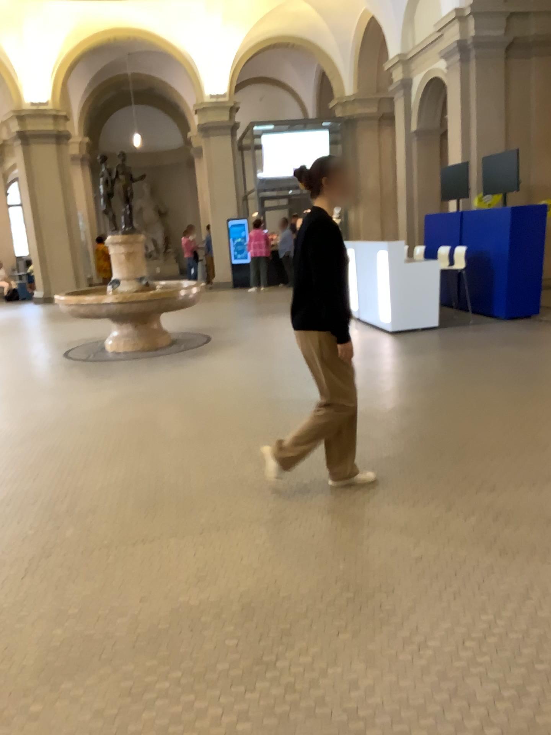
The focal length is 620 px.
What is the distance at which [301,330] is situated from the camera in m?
3.07

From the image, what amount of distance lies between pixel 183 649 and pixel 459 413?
293cm

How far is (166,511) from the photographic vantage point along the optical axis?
324 cm

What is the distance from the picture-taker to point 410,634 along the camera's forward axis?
7.04 feet

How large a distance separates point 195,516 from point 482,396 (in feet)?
8.86

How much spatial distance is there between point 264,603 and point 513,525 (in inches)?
48.7

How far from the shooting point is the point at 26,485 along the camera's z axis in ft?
12.3

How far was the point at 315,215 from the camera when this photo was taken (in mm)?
2928

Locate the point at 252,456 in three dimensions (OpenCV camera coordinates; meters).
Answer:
(-0.15, 0.58, 3.93)

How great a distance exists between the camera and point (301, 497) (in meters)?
3.29

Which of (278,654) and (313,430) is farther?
(313,430)

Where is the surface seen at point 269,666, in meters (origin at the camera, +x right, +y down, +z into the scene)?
(-0.02, 1.00, 2.04)

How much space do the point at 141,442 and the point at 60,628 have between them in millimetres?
2073

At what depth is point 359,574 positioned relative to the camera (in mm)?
2535

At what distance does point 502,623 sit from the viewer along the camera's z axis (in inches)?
85.5

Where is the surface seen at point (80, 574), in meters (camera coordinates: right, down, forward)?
(-0.86, 0.91, 2.69)

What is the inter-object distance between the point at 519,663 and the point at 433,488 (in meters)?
1.35

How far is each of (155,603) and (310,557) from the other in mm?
684

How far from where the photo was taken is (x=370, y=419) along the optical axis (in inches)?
178
